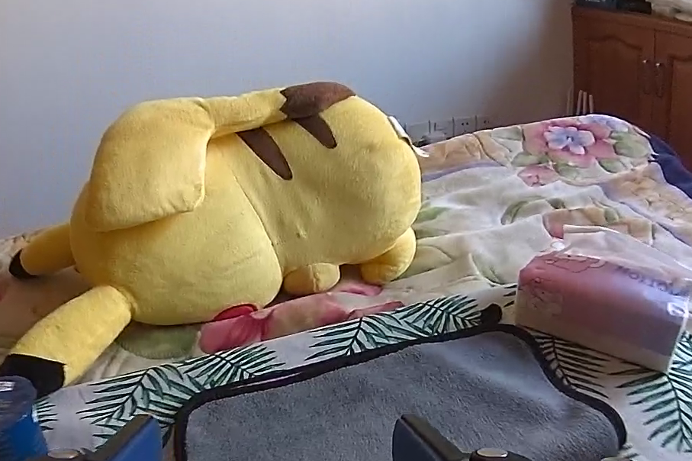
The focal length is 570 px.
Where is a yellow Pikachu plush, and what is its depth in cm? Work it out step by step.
Location: (244, 217)
Endpoints: (156, 100), (224, 312)
Apparent size = √((224 − 156)² + (312 − 100)²) = 223 px
Real size ≈ 22.2 cm
Depth = focal length × real size ÷ apparent size = 570 × 22.2 ÷ 223 = 56.7 cm
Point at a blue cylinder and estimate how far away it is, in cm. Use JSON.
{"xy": [0, 421], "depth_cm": 34.3}
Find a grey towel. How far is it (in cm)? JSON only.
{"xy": [374, 421], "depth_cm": 38.7}
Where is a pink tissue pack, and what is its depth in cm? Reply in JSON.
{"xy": [603, 300], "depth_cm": 40.8}
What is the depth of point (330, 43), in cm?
145.9
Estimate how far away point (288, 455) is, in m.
0.370
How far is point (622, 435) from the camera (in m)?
0.315
